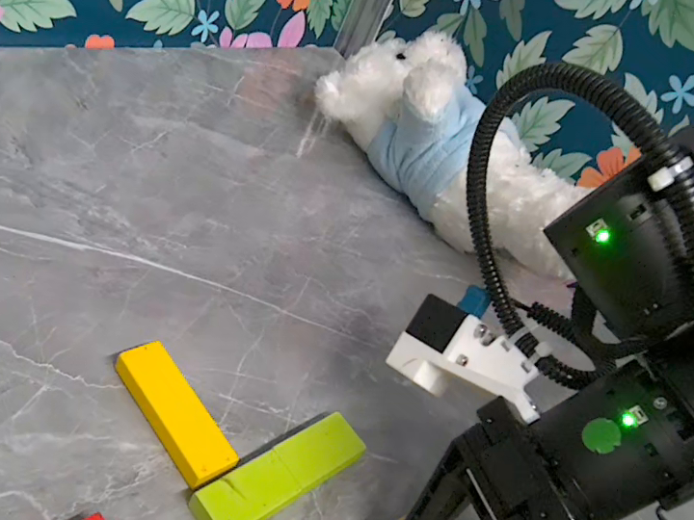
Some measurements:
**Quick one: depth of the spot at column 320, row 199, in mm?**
614 mm

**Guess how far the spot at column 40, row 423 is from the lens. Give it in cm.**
32.9 cm

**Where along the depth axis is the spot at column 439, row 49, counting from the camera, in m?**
0.638 m

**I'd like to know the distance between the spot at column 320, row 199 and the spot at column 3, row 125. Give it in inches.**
10.8 in

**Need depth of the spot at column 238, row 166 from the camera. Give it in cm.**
59.3 cm

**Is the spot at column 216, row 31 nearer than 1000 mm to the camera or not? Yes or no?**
Yes

